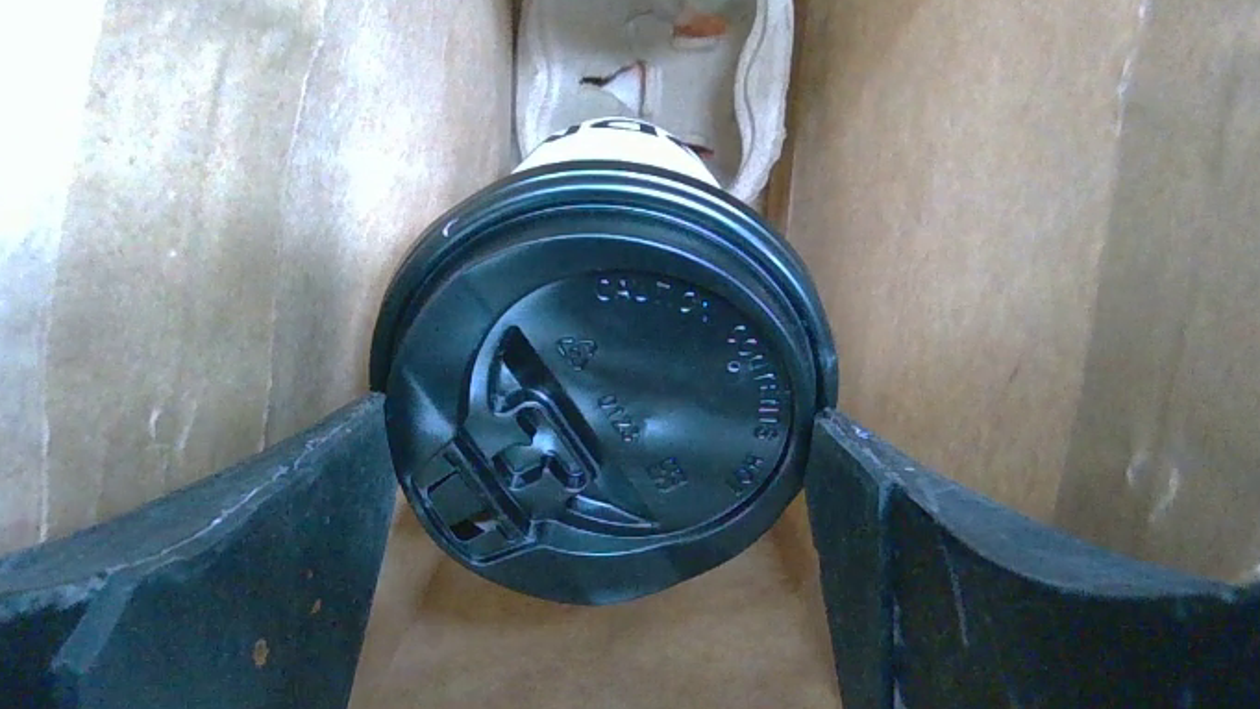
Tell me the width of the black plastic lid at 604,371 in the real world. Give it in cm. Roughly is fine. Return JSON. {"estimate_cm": 8}
